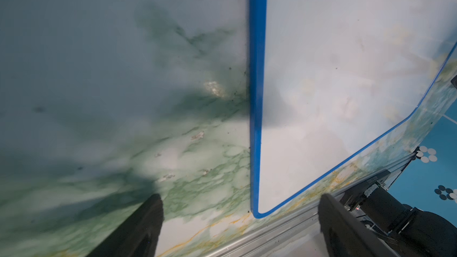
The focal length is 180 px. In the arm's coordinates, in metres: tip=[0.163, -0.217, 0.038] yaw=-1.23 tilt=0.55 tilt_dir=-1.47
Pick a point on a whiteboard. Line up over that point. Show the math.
Whiteboard: at (347, 75)
Spot straight below the gripper: (214, 164)
Offset right in the picture ~ 0.110 m
Offset up in the picture ~ 0.034 m
Picture right, in the arm's axes = (cos(yaw), sin(yaw)) = (cos(-1.23), sin(-1.23)) = (0.334, -0.942)
Picture up, in the arm's axes = (-sin(yaw), cos(yaw)) = (0.942, 0.334)
Move = offset right * picture right + offset up * picture up = 0.110 * (0.334, -0.942) + 0.034 * (0.942, 0.334) = (0.069, -0.092) m
Target = tip + move = (0.163, -0.217) + (0.069, -0.092) = (0.232, -0.309) m
Distance to move = sqrt(0.069**2 + (-0.092)**2) = 0.115 m
Already lined up (within 0.02 m)? 0.115 >= 0.02, so no
